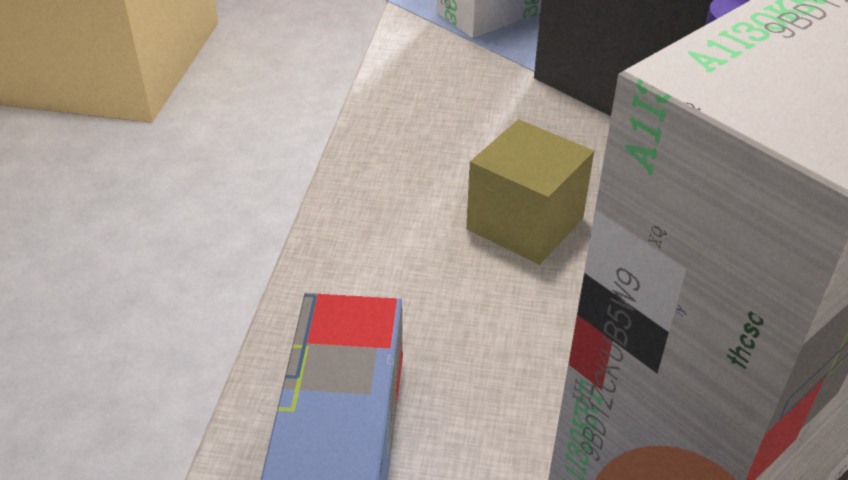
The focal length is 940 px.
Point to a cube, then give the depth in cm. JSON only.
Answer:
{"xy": [528, 190], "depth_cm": 43.1}

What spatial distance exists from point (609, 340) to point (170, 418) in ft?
4.12

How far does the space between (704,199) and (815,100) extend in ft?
0.10

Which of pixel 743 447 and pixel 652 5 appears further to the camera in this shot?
pixel 652 5

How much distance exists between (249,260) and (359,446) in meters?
1.35

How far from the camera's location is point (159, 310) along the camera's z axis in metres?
1.56

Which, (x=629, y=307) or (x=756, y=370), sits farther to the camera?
(x=629, y=307)

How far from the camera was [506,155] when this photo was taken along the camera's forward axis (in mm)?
447

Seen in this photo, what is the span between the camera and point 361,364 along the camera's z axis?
1.176 feet

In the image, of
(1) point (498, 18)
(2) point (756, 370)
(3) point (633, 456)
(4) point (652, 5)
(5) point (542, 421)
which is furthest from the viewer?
(1) point (498, 18)

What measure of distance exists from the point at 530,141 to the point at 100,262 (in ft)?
4.39

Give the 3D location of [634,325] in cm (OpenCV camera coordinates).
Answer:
(5.2, 2.1, 23.2)

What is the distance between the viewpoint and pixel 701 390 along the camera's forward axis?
0.733 ft

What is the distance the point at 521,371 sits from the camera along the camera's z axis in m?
0.41

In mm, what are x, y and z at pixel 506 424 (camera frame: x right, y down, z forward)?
(34, 75, 386)

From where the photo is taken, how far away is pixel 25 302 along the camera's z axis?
157.0cm

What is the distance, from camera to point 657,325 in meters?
0.23

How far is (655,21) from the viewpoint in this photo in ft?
1.60
